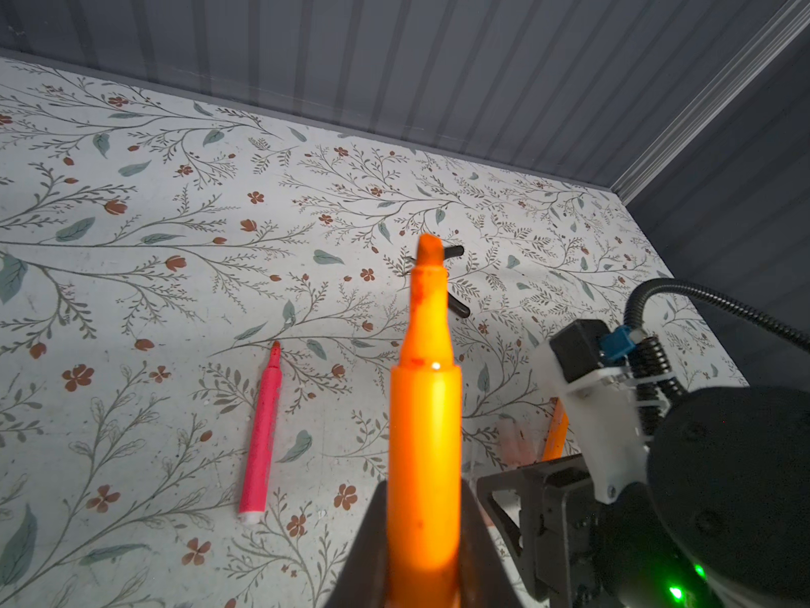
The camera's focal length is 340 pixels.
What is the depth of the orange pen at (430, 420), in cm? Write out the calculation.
True size ≈ 1.5 cm
Endpoints: (389, 420), (461, 421)
Size in pixels = √((461 - 389)² + (421 - 420)²) = 72 px
Depth = focal length · true size / size in pixels = 340 · 1.5 / 72 = 7.1 cm
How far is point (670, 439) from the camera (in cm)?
11.6
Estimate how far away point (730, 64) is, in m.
0.600
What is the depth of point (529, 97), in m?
0.568
